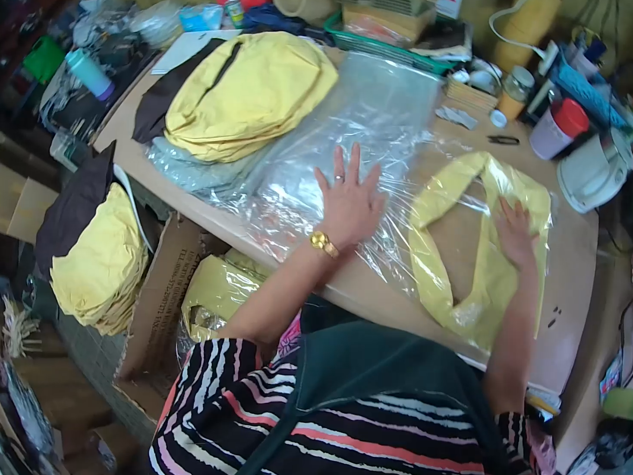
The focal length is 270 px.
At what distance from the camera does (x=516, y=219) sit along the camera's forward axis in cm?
38.8

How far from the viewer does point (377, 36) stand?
0.480m

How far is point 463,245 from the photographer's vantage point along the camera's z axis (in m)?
0.434

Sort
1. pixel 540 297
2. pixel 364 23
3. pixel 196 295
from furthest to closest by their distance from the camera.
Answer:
pixel 196 295 → pixel 364 23 → pixel 540 297

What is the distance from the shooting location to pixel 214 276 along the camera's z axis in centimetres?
86.3

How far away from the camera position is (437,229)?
452 mm

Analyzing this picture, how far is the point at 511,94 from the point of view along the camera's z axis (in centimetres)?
42.6

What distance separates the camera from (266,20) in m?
0.585

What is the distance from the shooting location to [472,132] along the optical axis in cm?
48.3

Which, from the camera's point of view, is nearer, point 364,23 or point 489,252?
point 489,252

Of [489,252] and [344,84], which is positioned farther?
[344,84]

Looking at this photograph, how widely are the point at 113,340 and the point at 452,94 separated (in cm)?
217.6

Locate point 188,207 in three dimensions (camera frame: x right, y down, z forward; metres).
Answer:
(-0.283, -0.065, 0.537)

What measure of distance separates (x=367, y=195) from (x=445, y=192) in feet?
0.479

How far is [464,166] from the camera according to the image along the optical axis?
0.413 m

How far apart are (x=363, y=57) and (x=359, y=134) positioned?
0.276 meters

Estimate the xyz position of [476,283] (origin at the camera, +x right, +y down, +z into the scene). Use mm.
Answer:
(274, 79, 391)

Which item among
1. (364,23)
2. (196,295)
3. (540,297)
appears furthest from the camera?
(196,295)

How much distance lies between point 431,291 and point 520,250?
0.603 ft

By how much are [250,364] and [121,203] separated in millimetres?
597

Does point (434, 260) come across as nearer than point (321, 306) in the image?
Yes

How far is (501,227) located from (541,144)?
0.299 m

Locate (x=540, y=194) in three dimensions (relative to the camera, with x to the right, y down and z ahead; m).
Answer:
(0.485, -0.091, 0.417)
